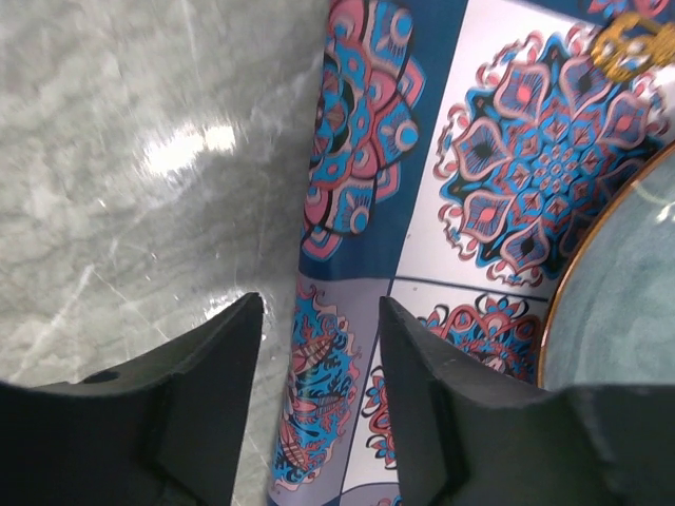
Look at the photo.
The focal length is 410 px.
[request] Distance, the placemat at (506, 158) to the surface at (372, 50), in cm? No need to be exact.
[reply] Close to 7 centimetres.
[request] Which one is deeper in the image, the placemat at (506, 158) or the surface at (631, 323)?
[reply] Looks like the surface at (631, 323).
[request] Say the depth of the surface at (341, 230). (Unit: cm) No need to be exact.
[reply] It's 16 centimetres away.
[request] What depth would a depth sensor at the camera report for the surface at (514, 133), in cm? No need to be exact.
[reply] The camera is 17 centimetres from the surface at (514, 133).
